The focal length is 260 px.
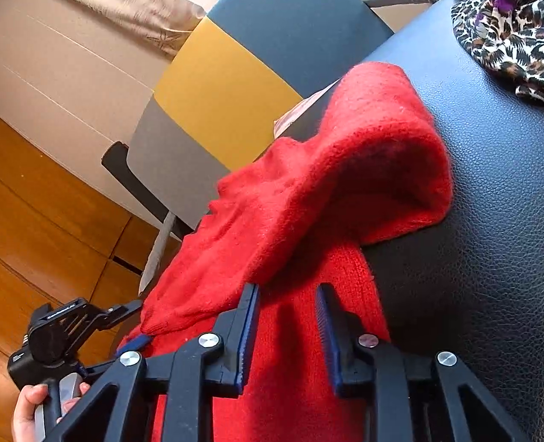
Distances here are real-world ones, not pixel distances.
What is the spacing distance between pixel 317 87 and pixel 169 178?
2.240 feet

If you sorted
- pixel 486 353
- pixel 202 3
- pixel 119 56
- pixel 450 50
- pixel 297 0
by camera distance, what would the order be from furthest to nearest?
pixel 119 56 > pixel 202 3 > pixel 297 0 > pixel 450 50 > pixel 486 353

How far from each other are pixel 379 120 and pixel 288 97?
30.04 inches

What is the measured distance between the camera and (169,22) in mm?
721

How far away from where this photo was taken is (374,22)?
57.7cm

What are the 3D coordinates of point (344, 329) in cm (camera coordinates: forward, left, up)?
(8.5, -2.5, -3.8)

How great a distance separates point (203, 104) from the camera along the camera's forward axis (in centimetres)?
83.0

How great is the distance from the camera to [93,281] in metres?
1.11

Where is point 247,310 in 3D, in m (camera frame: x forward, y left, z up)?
(0.102, 0.010, -0.036)

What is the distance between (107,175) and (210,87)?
969 millimetres

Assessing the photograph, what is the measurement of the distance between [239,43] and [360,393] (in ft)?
2.93

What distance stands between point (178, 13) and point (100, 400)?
1.07m

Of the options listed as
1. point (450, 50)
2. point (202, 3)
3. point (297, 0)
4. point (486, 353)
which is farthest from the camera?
point (202, 3)

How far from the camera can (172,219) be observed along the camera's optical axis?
1.12m

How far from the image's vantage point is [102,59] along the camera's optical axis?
2.909ft

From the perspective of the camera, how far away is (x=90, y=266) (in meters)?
1.15

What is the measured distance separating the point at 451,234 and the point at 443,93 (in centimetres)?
11.6

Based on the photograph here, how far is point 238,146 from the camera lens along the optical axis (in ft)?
2.94

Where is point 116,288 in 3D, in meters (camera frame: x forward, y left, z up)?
(1.200, 0.835, -0.359)

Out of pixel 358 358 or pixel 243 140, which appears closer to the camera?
pixel 358 358

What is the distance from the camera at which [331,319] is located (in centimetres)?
9.1

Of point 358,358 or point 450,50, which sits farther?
point 450,50

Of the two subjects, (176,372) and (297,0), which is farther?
(297,0)
